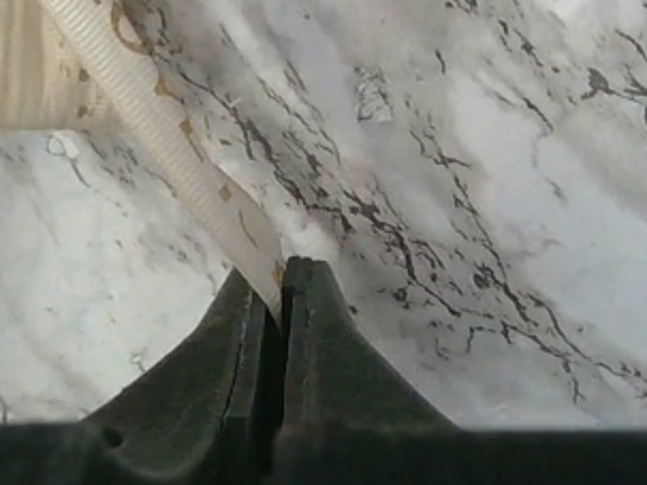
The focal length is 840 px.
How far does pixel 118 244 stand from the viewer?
18.4 cm

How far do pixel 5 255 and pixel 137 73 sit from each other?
0.310ft

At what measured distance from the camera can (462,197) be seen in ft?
0.543

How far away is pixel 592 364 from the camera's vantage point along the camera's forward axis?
169 millimetres

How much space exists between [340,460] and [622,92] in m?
0.138

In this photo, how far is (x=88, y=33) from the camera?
113 mm

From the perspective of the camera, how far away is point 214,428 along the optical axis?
7.6cm

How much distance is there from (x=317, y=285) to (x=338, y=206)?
48 millimetres

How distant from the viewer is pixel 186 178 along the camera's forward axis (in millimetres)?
118

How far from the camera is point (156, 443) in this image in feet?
0.238

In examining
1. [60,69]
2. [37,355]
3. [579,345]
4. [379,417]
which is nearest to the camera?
[379,417]

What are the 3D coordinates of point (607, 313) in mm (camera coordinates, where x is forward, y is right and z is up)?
(166, 56, -14)

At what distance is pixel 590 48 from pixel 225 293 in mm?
83

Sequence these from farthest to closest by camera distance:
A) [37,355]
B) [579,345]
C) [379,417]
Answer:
1. [37,355]
2. [579,345]
3. [379,417]

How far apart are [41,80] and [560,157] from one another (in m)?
0.097

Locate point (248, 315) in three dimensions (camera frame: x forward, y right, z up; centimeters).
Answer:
(11.2, -1.0, -0.9)

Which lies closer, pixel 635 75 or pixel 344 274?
pixel 635 75

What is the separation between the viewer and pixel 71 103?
153 millimetres

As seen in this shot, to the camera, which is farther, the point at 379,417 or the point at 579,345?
the point at 579,345

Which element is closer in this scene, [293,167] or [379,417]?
[379,417]

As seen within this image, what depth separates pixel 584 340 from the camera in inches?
6.62

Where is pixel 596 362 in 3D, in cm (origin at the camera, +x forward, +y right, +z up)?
(16.9, 5.4, -2.4)

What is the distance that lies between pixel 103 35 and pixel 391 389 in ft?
0.205
